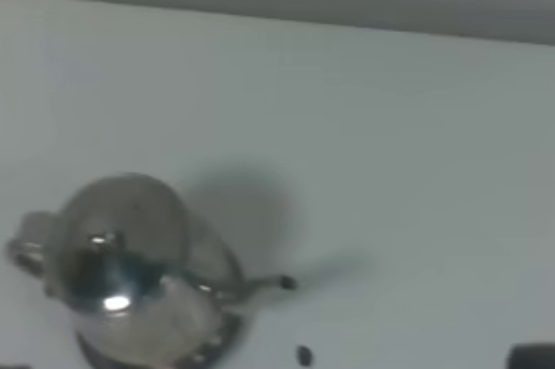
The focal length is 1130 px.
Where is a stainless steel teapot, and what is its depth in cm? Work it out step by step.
Pixel: (149, 279)
Endpoints: (75, 328), (201, 221)
Size in the image = √((201 − 75)² + (328 − 221)²) = 165 px
Real size ≈ 7.9 cm
Distance = focal length × real size ÷ size in the image = 1130 × 7.9 ÷ 165 = 54.1 cm
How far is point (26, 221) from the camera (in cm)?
63.8
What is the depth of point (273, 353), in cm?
57.1
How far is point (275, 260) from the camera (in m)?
0.60
